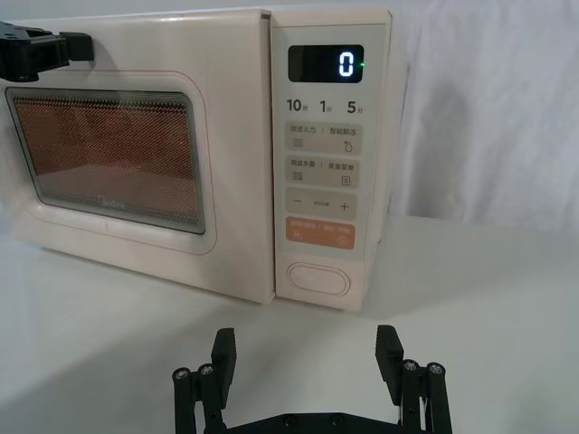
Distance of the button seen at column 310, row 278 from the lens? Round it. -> Roughly 32 cm
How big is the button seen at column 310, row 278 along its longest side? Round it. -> Roughly 6 cm
